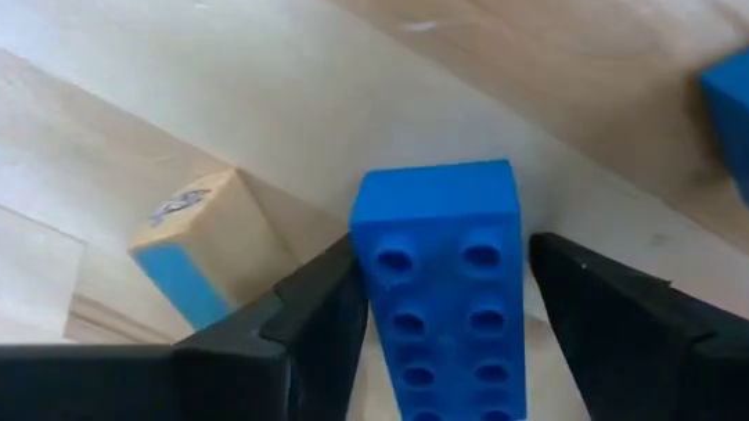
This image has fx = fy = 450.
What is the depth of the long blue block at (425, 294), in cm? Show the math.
Physical size: about 3.1 cm
Edge pixels: (369, 298), (522, 289)
Size in the image = sqrt((522 - 369)^2 + (298 - 289)^2) = 153 px
Depth = focal length * physical size / size in the image = 450 * 3.1 / 153 = 9.1 cm
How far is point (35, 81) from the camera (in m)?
0.093
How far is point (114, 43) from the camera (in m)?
0.088
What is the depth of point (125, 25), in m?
0.086
